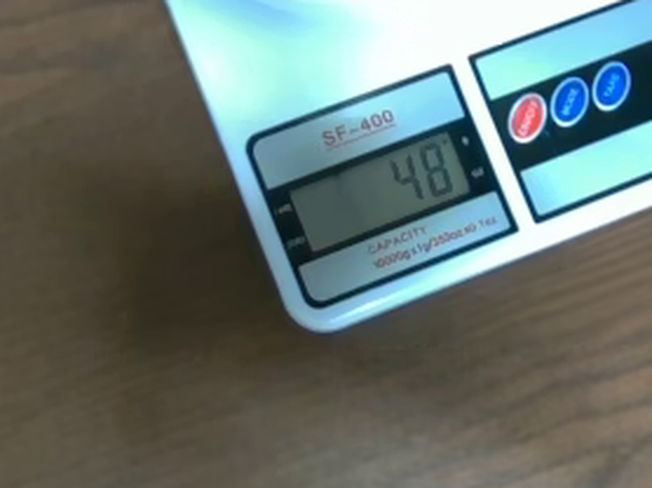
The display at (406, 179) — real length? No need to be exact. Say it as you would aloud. Five centimetres
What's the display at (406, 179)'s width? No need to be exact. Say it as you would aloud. Two centimetres
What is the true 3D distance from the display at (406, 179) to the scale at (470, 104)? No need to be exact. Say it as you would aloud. Three centimetres
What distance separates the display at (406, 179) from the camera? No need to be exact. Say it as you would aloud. Twenty-three centimetres
